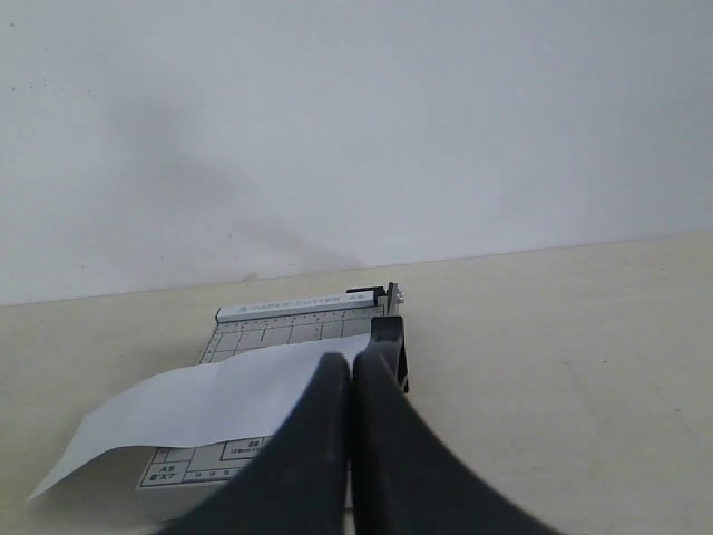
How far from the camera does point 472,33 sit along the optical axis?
0.571 metres

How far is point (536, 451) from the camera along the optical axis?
0.405 m

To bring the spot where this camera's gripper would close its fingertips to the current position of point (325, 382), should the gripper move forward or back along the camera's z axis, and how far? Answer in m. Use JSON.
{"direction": "back", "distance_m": 0.020}

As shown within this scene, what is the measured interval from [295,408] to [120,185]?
663 millimetres

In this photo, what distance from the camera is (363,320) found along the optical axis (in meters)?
0.529

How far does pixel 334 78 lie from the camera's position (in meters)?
0.604

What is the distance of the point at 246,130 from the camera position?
641 millimetres

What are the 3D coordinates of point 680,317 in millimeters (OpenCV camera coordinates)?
(306, 75, 518)

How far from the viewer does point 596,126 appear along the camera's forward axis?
1.983 feet

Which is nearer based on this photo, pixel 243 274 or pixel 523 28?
pixel 523 28

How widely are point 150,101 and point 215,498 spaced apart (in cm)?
63.6

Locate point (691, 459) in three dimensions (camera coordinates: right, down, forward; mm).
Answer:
(231, 152, 378)

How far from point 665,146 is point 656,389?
294mm

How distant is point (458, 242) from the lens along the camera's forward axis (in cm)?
68.3

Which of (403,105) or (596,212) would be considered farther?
(596,212)

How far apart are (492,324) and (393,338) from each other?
0.256 meters

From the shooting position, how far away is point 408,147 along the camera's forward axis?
0.633 metres

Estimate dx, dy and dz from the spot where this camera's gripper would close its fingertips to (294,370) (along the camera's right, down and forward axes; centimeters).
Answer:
(-4.8, 8.1, 35.2)

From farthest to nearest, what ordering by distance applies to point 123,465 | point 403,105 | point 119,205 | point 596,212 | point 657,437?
point 119,205, point 596,212, point 403,105, point 123,465, point 657,437

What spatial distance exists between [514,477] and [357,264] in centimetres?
36.4

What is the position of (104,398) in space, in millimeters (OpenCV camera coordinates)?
(-243, 159, 547)

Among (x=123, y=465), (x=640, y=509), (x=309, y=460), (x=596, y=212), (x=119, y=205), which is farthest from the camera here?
(x=119, y=205)

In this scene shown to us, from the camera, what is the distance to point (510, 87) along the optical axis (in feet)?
1.943

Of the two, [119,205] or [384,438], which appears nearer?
[384,438]

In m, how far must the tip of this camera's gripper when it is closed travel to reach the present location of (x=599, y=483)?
0.331

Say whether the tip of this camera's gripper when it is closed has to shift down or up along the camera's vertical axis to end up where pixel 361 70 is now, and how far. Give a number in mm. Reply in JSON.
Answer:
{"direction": "up", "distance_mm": 214}

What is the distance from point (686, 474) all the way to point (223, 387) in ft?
1.140
